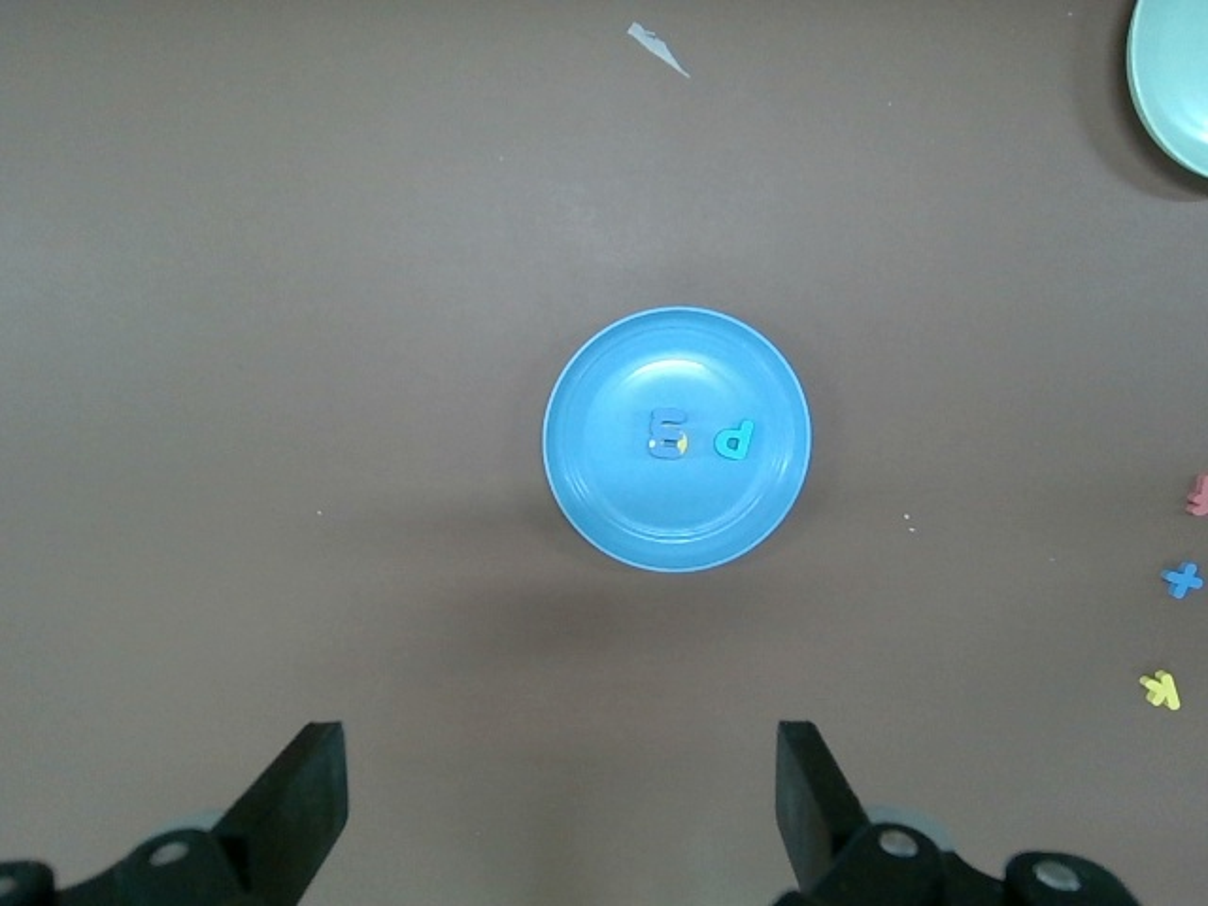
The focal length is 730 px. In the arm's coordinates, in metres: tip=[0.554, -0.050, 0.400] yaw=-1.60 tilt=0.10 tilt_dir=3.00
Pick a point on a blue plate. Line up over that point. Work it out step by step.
Blue plate: at (676, 416)
Going straight down, the gripper lands at: (602, 447)
Gap right in the picture: about 0.056 m
Gap up in the picture: about 0.023 m
Picture right, in the arm's axes = (cos(yaw), sin(yaw)) = (cos(-1.60), sin(-1.60)) = (-0.029, -1.000)
Picture up, in the arm's axes = (-sin(yaw), cos(yaw)) = (1.000, -0.029)
Move = gap right * picture right + gap up * picture up = 0.056 * (-0.029, -1.000) + 0.023 * (1.000, -0.029) = (0.021, -0.057) m
Target = tip + move = (0.554, -0.050) + (0.021, -0.057) = (0.575, -0.107) m
Length of the move = sqrt(0.021^2 + (-0.057)^2) = 0.061 m
Lined up to begin with (within 0.02 m)? 0.061 >= 0.02, so no
